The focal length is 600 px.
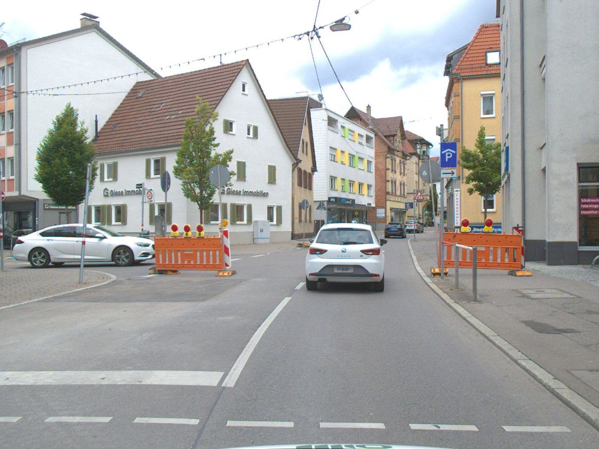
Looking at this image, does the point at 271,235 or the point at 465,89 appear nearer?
the point at 271,235

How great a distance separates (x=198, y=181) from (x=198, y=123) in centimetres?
294

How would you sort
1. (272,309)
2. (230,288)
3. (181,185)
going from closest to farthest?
1. (272,309)
2. (230,288)
3. (181,185)

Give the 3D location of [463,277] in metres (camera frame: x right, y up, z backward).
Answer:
(4.19, -1.29, -15.34)

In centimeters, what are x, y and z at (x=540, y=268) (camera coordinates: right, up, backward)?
(710, -123, -1767)

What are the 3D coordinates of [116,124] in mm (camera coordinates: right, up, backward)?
(-12183, 6362, -40544)

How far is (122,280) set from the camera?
638 inches

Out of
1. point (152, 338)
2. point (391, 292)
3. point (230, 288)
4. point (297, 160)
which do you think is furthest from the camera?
point (297, 160)

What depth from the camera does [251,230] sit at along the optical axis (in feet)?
124

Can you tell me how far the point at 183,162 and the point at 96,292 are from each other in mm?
18176

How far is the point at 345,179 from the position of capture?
70.0 metres

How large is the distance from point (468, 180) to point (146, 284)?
23.6 m

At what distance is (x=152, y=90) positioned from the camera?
41390 millimetres

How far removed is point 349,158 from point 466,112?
3059cm

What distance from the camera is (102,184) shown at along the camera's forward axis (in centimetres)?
3802

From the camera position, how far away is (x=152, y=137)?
36476 millimetres

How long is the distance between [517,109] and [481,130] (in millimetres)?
13445

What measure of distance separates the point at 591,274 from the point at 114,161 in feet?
96.0

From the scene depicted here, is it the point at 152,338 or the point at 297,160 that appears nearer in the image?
the point at 152,338

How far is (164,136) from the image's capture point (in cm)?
3593

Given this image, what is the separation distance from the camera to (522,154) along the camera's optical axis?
68.1 ft

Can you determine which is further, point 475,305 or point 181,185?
point 181,185

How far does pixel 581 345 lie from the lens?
23.3 feet
